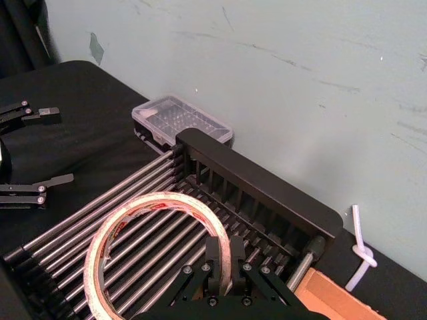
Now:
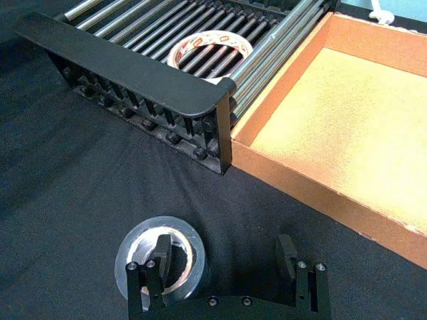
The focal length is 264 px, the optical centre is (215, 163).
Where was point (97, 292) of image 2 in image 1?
out of view
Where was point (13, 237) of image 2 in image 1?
out of view
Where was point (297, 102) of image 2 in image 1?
out of view
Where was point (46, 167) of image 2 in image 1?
out of view
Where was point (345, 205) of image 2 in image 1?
out of view
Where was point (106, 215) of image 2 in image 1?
out of view
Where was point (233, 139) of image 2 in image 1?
out of view
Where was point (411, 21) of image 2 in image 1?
[389, 261]
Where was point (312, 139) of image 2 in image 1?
out of view
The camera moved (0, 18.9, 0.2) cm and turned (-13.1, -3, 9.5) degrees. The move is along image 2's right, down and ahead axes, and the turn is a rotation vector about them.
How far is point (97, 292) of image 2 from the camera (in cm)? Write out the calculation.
Same point in image 1: out of view, so can't triangulate
Depth ≈ 18.4 cm
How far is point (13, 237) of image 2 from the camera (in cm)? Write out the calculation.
Same point in image 1: out of view, so can't triangulate
Depth ≈ 21.2 cm
